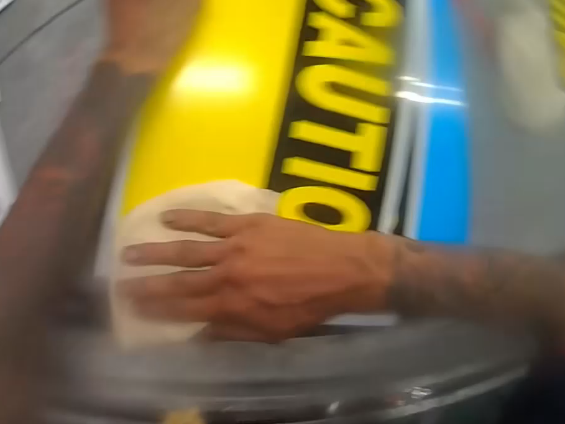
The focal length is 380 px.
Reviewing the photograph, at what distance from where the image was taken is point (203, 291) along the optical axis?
0.925 ft

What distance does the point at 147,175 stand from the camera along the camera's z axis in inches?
11.83

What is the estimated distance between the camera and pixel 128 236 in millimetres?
299

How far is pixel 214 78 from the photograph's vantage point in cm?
30.0

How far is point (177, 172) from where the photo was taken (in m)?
0.304

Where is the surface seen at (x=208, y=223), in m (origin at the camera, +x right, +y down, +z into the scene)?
(-0.058, 0.009, 0.296)

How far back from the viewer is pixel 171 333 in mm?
293

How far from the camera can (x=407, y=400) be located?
35.7 cm

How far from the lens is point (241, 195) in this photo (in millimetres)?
307

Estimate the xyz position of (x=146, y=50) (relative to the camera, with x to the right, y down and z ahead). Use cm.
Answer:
(-9.9, -11.9, 25.1)

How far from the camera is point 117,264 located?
0.974ft

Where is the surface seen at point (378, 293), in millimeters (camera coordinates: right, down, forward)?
(72, 61, 275)

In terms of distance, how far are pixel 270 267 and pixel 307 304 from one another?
4.0 centimetres
